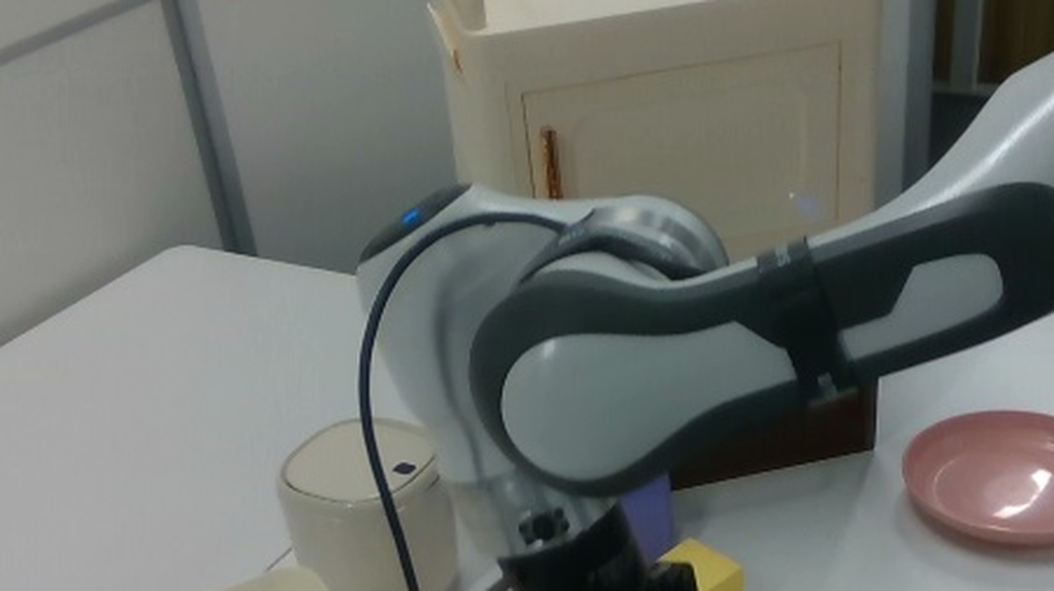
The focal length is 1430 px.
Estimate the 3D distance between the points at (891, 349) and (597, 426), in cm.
12.3
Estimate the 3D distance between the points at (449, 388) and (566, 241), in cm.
9.6
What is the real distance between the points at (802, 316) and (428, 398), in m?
0.213
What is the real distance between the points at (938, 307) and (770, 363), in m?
0.070
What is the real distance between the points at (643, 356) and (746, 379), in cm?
4.3
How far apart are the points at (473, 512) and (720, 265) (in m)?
0.179
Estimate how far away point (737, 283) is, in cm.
57.3
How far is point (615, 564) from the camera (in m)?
0.751
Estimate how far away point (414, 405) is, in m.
0.712
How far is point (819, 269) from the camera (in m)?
0.564
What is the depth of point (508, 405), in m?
0.595
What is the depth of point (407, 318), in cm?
68.4
